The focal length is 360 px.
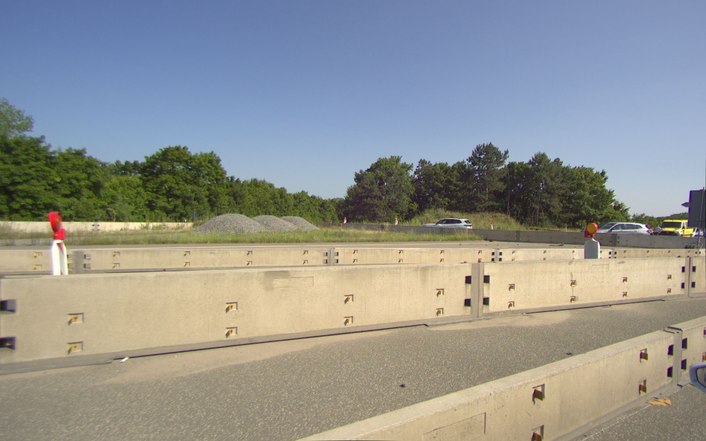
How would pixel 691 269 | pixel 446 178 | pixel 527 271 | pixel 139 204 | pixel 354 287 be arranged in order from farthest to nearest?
1. pixel 446 178
2. pixel 139 204
3. pixel 691 269
4. pixel 527 271
5. pixel 354 287

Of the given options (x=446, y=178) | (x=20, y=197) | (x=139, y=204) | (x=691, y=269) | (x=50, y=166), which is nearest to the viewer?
(x=691, y=269)

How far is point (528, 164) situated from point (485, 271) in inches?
2042

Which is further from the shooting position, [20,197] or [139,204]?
[139,204]

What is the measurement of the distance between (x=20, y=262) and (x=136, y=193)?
42.2 meters

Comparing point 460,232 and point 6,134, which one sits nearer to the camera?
point 460,232

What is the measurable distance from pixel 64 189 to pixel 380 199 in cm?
3677

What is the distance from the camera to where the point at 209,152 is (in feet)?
179

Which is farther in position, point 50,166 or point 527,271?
point 50,166

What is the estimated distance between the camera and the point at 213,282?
4162mm

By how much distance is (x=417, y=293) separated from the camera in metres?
5.31

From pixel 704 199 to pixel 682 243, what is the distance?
2582mm

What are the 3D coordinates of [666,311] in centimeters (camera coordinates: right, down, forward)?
(557, 152, 649)

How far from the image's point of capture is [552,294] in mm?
6477

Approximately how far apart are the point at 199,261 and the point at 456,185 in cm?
5465

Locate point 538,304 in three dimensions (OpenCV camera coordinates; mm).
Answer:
(3233, 1372, 6388)

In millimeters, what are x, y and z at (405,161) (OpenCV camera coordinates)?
(7945, -9566, 58438)

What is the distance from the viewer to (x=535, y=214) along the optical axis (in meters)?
51.0

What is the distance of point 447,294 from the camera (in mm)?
5555

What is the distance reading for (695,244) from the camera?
19857 millimetres

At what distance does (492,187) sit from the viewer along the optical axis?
54.0 m

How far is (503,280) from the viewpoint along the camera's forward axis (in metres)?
5.99

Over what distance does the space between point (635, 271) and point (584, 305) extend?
1.76m
